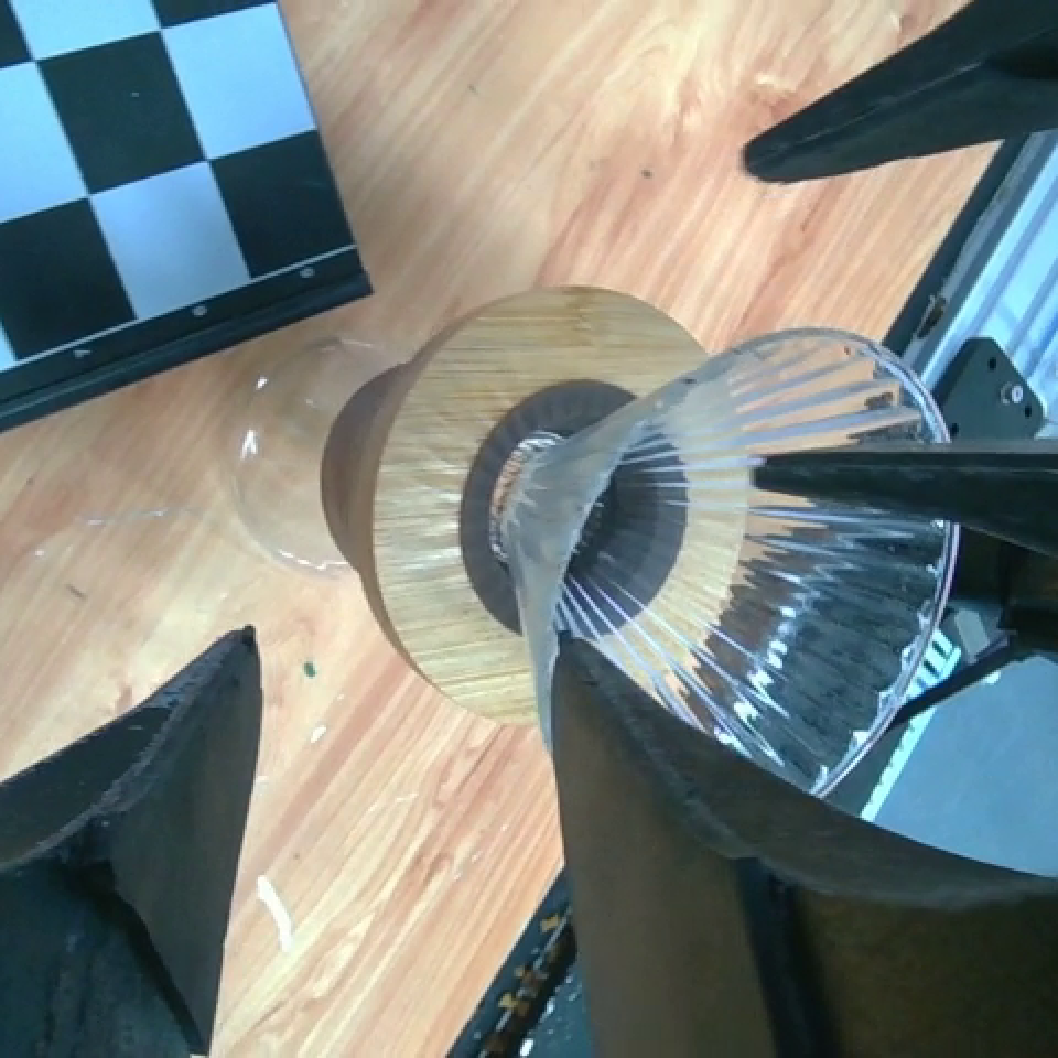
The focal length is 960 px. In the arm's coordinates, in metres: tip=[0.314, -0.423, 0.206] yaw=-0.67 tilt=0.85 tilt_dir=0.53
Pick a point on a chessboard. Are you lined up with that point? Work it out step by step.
Chessboard: at (16, 186)
Where the gripper would land if it went straight down: (184, 526)
Error right in the image ≈ -0.052 m
Error up in the image ≈ 0.096 m
Image right, in the arm's axes = (cos(yaw), sin(yaw)) = (cos(-0.67), sin(-0.67)) = (0.784, -0.621)
Image up, in the arm's axes = (-sin(yaw), cos(yaw)) = (0.621, 0.784)
Move = error right * image right + error up * image up = -0.052 * (0.784, -0.621) + 0.096 * (0.621, 0.784) = (0.019, 0.108) m
Target = tip + move = (0.314, -0.423) + (0.019, 0.108) = (0.333, -0.315) m
Distance to move = sqrt(0.019^2 + 0.108^2) = 0.110 m
Lined up (within 0.02 m)? 0.110 >= 0.02, so no
